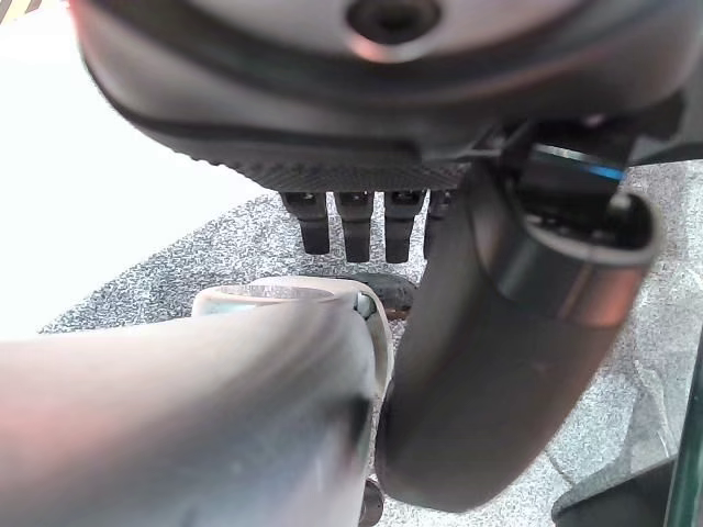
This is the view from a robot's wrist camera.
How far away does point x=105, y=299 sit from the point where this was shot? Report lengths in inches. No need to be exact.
18 in
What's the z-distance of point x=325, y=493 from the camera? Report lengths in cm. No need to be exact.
8 cm
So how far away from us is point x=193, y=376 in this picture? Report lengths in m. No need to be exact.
0.09 m
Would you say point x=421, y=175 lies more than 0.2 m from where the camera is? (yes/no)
No
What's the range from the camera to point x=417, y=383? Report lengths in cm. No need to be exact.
7 cm
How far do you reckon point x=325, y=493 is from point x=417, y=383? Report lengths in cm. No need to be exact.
4 cm
